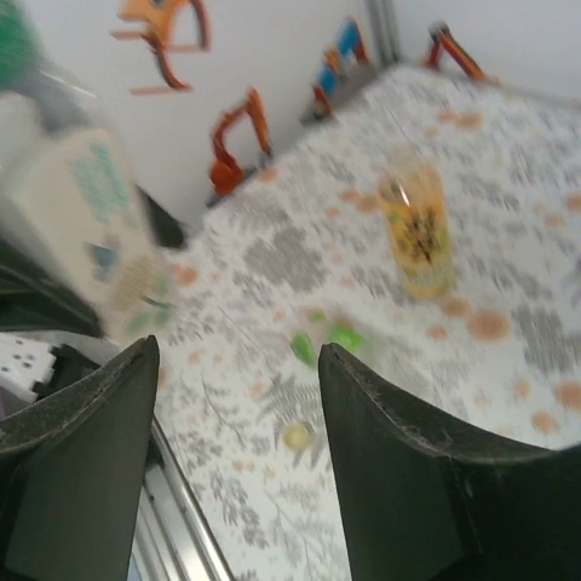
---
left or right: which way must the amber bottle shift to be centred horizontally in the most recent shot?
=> left
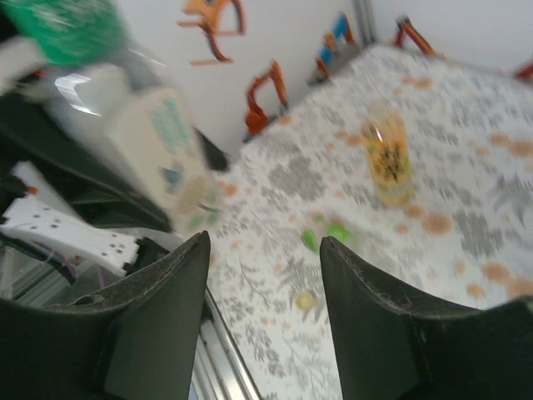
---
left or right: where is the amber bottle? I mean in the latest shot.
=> right
